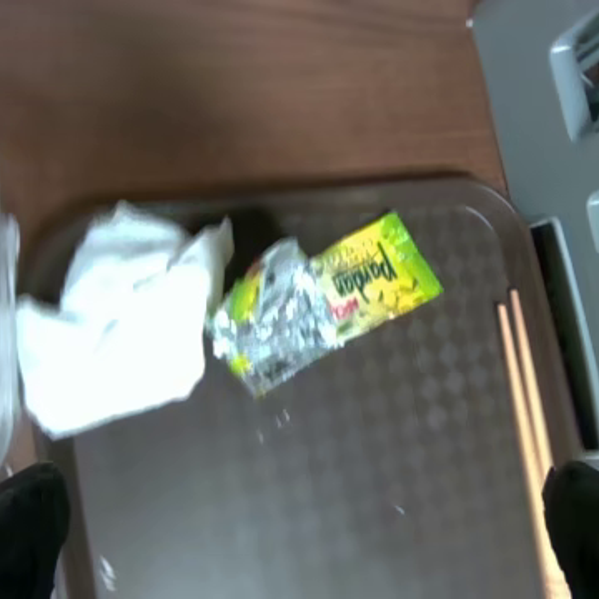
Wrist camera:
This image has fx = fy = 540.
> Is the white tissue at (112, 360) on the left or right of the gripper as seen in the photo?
For the white tissue at (112, 360), it's left.
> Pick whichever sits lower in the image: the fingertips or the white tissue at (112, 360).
In the image, the fingertips appear lower than the white tissue at (112, 360).
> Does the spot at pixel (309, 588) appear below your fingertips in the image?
Yes.
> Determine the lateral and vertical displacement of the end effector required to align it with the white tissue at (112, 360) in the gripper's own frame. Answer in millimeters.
You'd move 94 millimetres left and 67 millimetres down.
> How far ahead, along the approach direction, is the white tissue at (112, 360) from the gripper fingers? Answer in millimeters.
148 millimetres from the fingertips.
